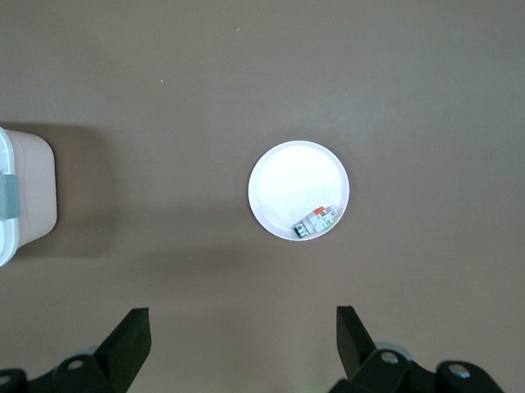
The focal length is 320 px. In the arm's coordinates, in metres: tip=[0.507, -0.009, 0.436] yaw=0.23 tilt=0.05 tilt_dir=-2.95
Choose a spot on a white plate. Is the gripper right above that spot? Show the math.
White plate: at (299, 176)
Spot straight below the gripper: (267, 203)
Offset right in the image ≈ 0.059 m
Offset up in the image ≈ 0.050 m
Image right, in the arm's axes = (cos(yaw), sin(yaw)) = (cos(0.23), sin(0.23)) = (0.974, 0.228)
Image up, in the arm's axes = (-sin(yaw), cos(yaw)) = (-0.228, 0.974)
Move = offset right × image right + offset up × image up = 0.059 × (0.974, 0.228) + 0.050 × (-0.228, 0.974) = (0.046, 0.062) m
Goal = tip + move = (0.507, -0.009) + (0.046, 0.062) = (0.553, 0.053) m
Distance to move = √(0.046² + 0.062²) = 0.077 m
Lined up (within 0.02 m)? 0.077 ≥ 0.02, so no
